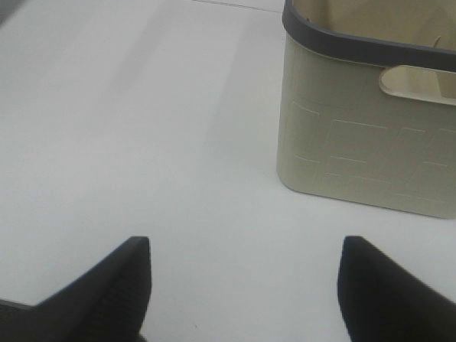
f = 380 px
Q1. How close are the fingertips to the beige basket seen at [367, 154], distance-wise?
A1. ~241 mm

